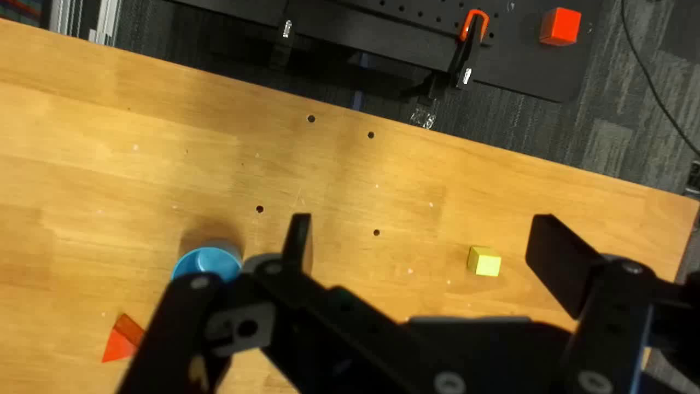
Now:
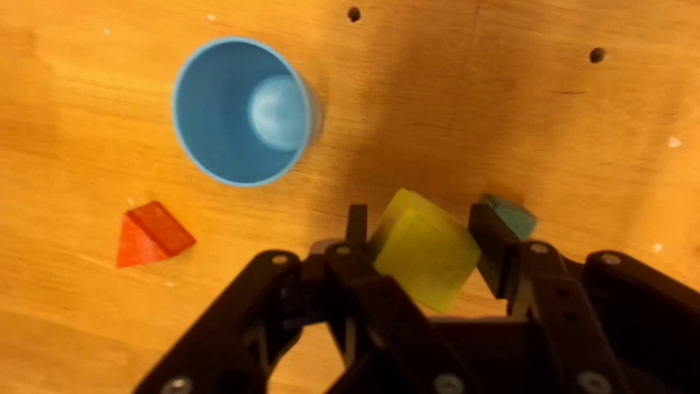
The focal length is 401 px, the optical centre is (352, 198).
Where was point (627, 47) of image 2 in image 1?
[388, 229]
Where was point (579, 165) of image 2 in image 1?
[371, 282]
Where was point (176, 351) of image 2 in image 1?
on the gripper
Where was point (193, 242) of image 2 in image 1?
hidden
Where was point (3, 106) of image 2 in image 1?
[2, 255]
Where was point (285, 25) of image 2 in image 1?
[220, 213]
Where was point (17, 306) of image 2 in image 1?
out of view
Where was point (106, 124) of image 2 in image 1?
[90, 266]
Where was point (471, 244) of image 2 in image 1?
moved
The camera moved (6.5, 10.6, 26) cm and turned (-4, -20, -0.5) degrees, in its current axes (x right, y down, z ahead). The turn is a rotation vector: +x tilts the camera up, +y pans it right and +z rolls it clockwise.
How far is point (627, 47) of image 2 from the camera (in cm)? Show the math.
Match in image 1: (388, 229)
Lens distortion: small
With the camera's turn undone = (388, 229) rotated by (4, 20, 0.5) degrees = (540, 203)
Shift in y = 203 − 47 = 156 px
Pixels from centre = 203 − 198 = 5 px
Depth = (focal length × move down − pixels from centre × move ahead) ÷ shift = (401 × 10.6 − 5 × 26) ÷ 156 = (4250.6 − 130) ÷ 156 = 4120.6 ÷ 156 = 26.4 cm
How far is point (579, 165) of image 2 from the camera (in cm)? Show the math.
Match in image 1: (371, 282)
Lens distortion: small
With the camera's turn undone = (371, 282) rotated by (4, 20, 0.5) degrees = (518, 259)
Shift in y = 259 − 165 = 94 px
Pixels from centre = 259 − 198 = 61 px
Depth = (focal length × move down − pixels from centre × move ahead) ÷ shift = (401 × 10.6 − 61 × 26) ÷ 94 = (4250.6 − 1586) ÷ 94 = 2664.6 ÷ 94 = 28.3 cm
